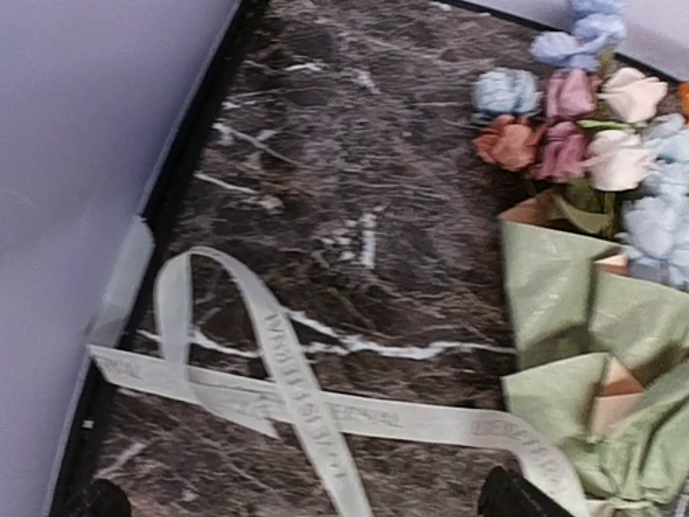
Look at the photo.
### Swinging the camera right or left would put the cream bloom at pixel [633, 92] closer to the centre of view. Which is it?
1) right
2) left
1

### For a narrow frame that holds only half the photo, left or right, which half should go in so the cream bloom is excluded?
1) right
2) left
2

